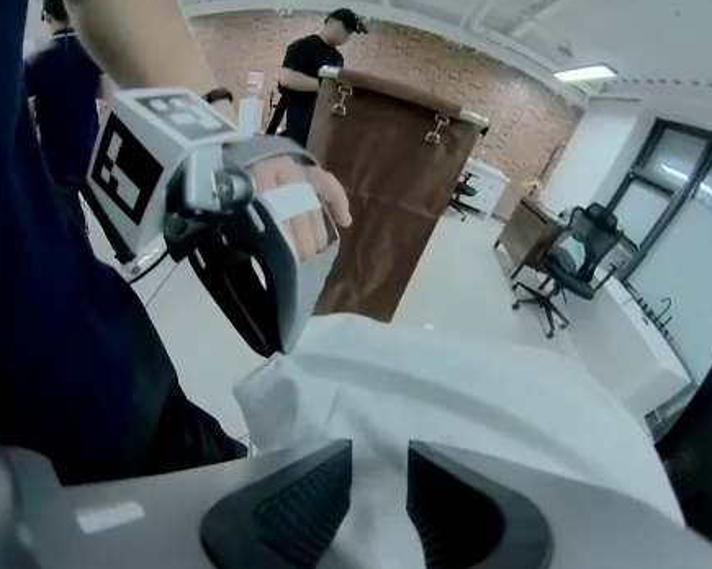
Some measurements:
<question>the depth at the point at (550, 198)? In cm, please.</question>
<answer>approximately 323.7 cm</answer>
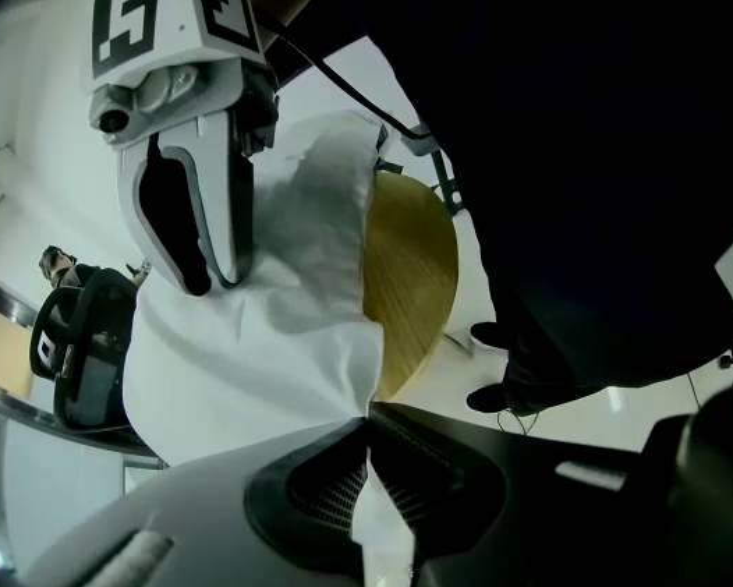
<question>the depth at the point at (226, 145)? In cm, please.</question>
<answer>approximately 7.9 cm</answer>
